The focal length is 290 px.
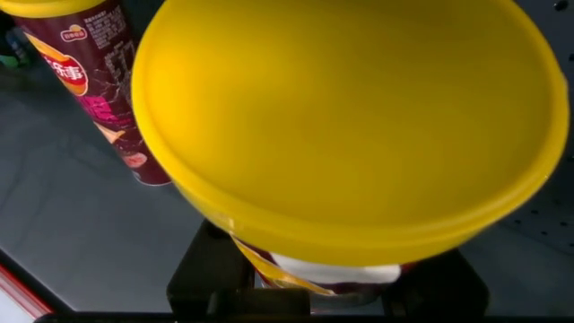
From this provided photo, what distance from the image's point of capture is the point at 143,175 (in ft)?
0.956

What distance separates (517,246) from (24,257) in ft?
1.541

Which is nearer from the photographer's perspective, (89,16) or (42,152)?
(89,16)

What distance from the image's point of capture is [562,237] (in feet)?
0.885

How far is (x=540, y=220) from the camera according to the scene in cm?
27.0

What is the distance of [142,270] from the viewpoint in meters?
0.268

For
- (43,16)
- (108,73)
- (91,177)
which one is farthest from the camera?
(91,177)

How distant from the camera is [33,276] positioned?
0.265m

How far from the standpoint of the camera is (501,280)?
0.867 feet

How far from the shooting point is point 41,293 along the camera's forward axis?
26.0 cm

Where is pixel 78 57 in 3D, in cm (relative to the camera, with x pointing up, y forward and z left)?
(6.3, 17.7, 12.5)

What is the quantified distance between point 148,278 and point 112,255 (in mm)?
45

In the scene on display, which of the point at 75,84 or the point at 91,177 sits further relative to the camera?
the point at 91,177

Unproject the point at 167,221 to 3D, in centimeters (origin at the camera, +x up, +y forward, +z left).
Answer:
(-6.1, 29.8, 11.9)

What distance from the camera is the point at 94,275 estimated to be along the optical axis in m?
0.265

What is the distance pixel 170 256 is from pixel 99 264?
0.213ft

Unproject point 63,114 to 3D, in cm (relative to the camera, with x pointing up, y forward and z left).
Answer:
(6.2, 38.4, 29.0)

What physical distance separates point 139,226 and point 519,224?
1.227 ft

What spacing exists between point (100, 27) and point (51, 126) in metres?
0.273

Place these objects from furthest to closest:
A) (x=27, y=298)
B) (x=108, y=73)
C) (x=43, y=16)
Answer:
(x=27, y=298), (x=108, y=73), (x=43, y=16)

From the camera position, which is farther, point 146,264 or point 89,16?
point 146,264

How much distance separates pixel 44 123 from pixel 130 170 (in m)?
0.150

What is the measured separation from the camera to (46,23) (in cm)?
16.0
